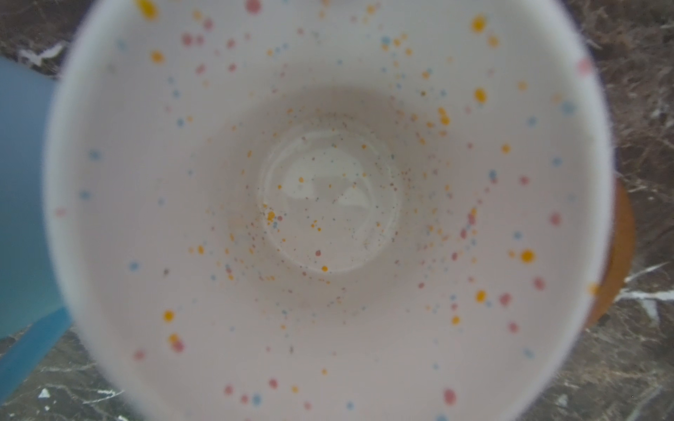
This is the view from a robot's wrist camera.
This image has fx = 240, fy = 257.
Compare the depth of point <343, 218> and point <573, 398>. Which is farther? Answer: Point <573, 398>
I want to know how far point <597, 65> is from the camera. Answer: 13 centimetres
What's the camera depth reading for point <77, 27>? Answer: 13 centimetres
